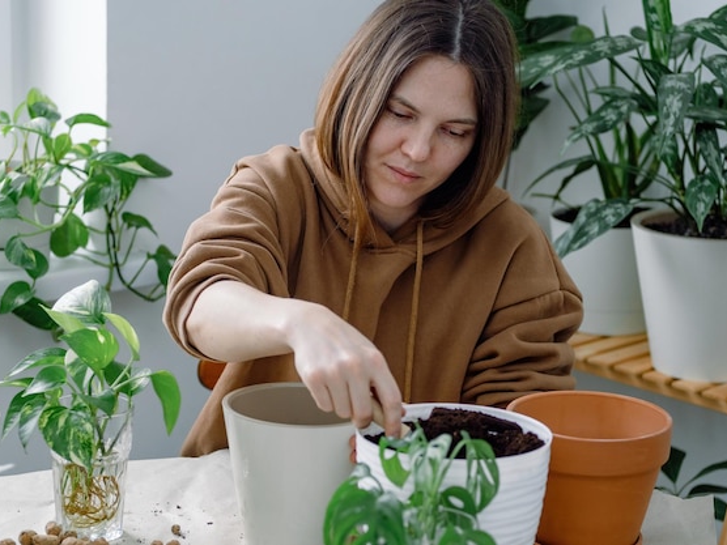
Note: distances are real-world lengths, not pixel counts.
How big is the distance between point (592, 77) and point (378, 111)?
1.07m

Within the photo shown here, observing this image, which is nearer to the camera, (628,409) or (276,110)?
(628,409)

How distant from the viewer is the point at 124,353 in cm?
208

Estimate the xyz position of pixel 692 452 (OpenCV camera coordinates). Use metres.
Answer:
(0.64, 0.35, 2.25)

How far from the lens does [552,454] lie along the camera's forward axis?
3.17ft

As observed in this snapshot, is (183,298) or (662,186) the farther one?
(662,186)

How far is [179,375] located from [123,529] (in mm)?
1084

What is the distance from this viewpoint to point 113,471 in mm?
1081

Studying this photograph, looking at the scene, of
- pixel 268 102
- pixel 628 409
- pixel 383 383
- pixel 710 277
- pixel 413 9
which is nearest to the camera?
pixel 383 383

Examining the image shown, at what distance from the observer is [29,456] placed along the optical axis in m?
1.99

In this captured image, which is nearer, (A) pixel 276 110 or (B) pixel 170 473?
(B) pixel 170 473

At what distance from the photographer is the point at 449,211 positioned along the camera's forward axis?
1481 millimetres

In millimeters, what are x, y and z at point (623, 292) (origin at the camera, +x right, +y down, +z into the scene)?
(473, 36, 2116)

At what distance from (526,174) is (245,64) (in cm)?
68

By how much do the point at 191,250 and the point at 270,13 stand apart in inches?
40.7

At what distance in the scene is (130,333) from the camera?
112 centimetres

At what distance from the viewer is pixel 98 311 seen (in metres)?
1.11

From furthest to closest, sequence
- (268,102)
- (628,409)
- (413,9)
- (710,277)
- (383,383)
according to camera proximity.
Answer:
(268,102)
(710,277)
(413,9)
(628,409)
(383,383)

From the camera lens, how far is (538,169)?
244cm

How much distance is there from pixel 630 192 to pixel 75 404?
138 centimetres

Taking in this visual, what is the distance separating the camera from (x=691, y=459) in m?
2.25

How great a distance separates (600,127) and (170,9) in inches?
29.9

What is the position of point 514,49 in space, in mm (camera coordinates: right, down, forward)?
(190, -281, 1460)
